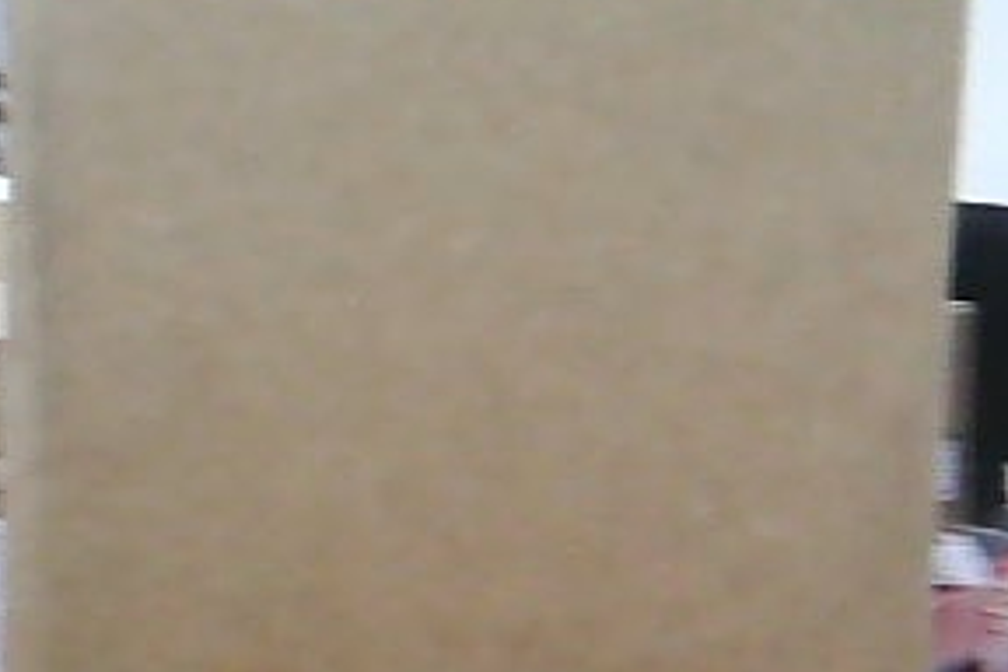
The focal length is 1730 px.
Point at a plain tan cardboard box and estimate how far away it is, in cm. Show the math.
Location: (481, 621)
Endpoints: (10, 612), (927, 626)
Apparent span = sqrt((927 - 10)^2 + (626 - 612)^2) = 917 px
Real span ≈ 4.9 cm
Depth = focal length * real span / apparent span = 1730 * 4.9 / 917 = 9.2 cm
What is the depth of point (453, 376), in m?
0.089
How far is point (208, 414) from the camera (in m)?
0.089
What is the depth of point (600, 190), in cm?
8.9
